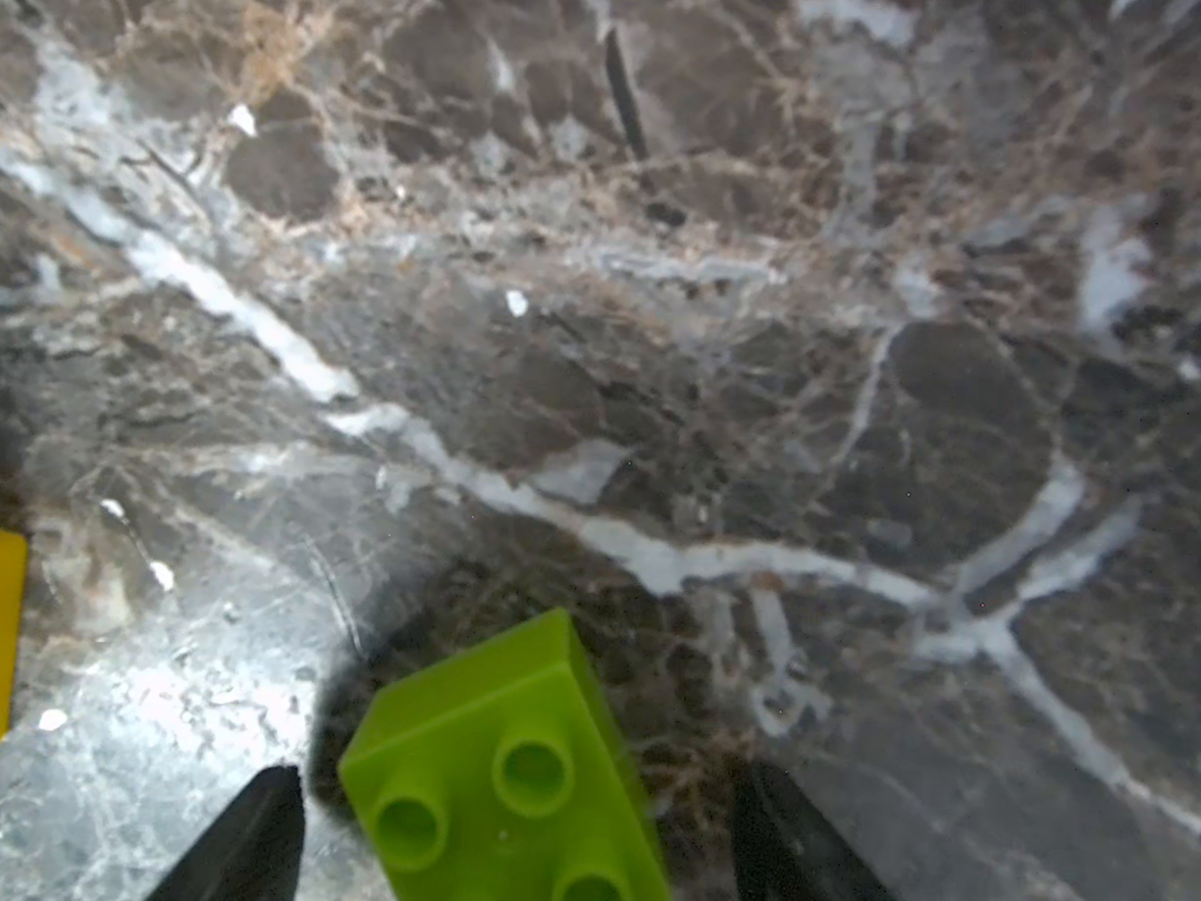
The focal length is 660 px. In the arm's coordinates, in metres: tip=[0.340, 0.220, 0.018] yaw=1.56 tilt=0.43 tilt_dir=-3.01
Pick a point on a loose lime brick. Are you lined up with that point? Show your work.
Loose lime brick: at (501, 814)
Spot straight below the gripper: (510, 795)
Offset right in the picture ≈ 0.000 m
Offset up in the picture ≈ 0.007 m (measured in the arm's xy plane; from this camera angle, the point appears below the landing spot)
Picture right, in the arm's axes = (cos(yaw), sin(yaw)) = (cos(1.56), sin(1.56)) = (0.011, 1.000)
Picture up, in the arm's axes = (-sin(yaw), cos(yaw)) = (-1.000, 0.011)
Move = offset right × picture right + offset up × picture up = 0.000 × (0.011, 1.000) + 0.007 × (-1.000, 0.011) = (-0.007, 0.000) m
Target = tip + move = (0.340, 0.220) + (-0.007, 0.000) = (0.333, 0.220) m
Distance to move = √((-0.007)² + 0.000²) = 0.007 m
Lined up (within 0.02 m)? 0.007 < 0.02, so yes
